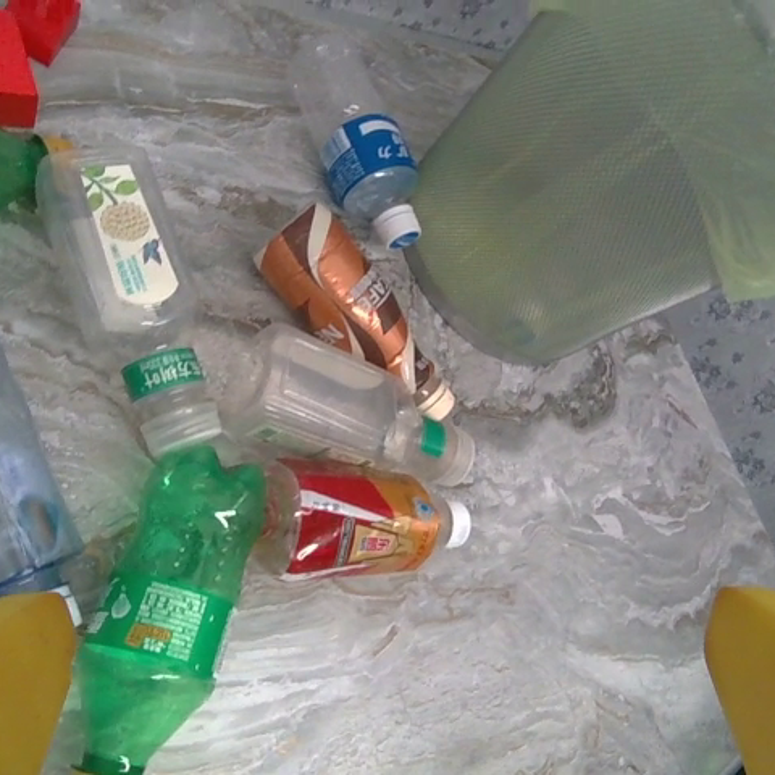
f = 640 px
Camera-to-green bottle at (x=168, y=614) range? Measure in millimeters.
267

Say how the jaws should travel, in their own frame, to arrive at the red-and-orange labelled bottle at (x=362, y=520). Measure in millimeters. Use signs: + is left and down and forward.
[12, 133, 199]

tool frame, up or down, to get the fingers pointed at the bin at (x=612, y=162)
up

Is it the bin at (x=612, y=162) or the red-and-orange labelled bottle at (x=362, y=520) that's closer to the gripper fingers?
red-and-orange labelled bottle

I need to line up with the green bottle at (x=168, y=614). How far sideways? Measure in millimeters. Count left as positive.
91

